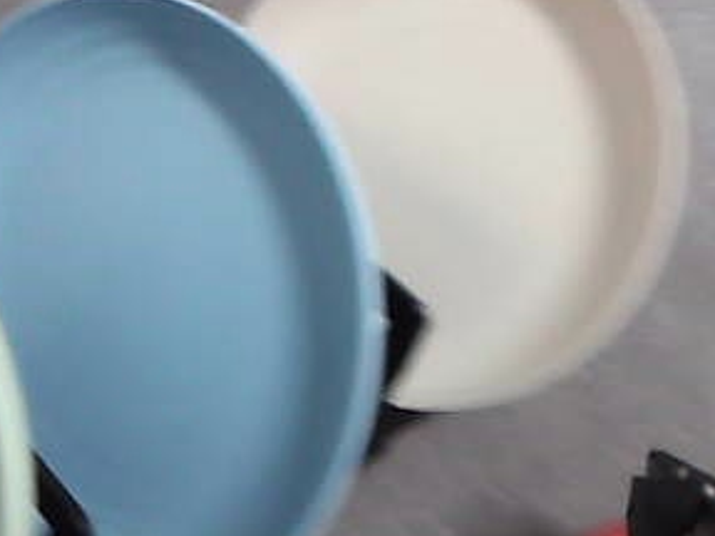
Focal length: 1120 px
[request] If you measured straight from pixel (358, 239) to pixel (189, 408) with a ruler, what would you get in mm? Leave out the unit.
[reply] 88
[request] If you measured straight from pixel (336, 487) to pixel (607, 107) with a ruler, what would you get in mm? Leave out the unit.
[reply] 198
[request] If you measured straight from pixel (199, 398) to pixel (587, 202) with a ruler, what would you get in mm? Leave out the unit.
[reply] 175
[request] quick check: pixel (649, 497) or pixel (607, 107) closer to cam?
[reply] pixel (649, 497)
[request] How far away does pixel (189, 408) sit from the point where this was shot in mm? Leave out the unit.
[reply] 358
